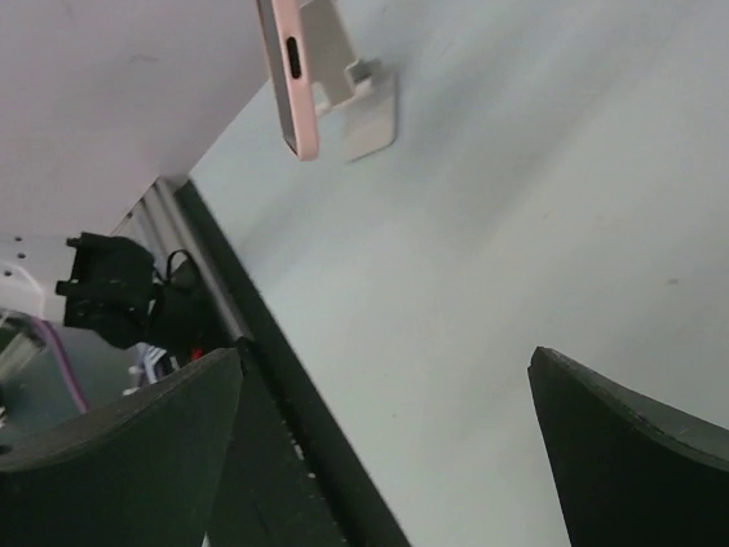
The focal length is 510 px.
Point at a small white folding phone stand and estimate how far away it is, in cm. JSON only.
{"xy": [358, 85], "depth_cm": 49.5}
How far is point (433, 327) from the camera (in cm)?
40.4
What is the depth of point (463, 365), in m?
0.38
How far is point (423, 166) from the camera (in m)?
0.47
